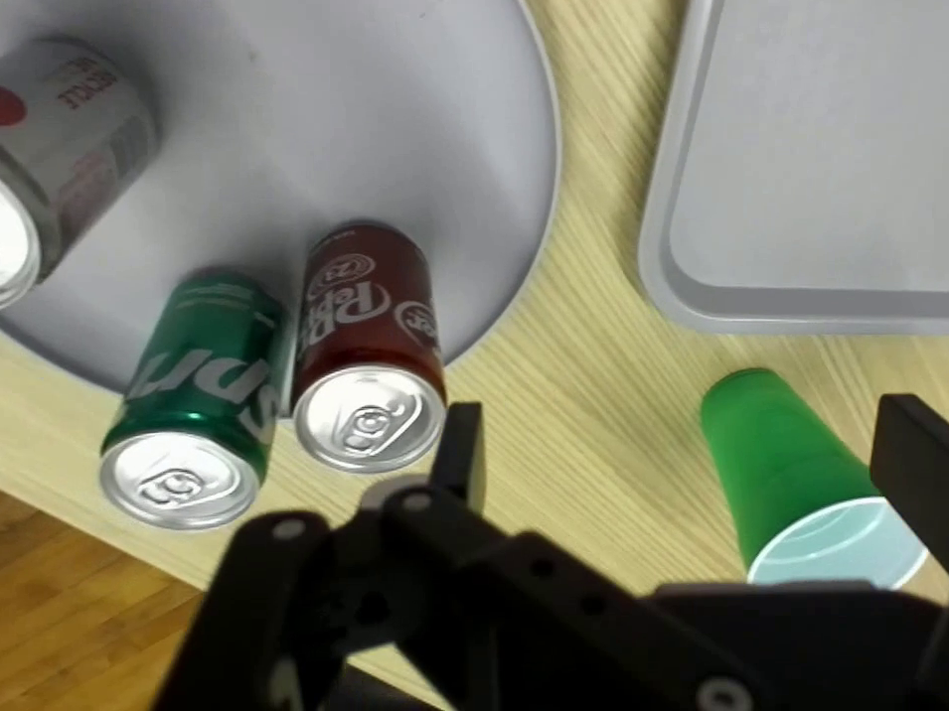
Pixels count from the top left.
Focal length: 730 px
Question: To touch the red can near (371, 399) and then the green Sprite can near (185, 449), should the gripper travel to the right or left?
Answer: left

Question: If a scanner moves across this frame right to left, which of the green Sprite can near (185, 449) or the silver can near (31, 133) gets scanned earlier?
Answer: the green Sprite can

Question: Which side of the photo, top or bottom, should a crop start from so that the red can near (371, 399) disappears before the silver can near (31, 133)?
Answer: bottom

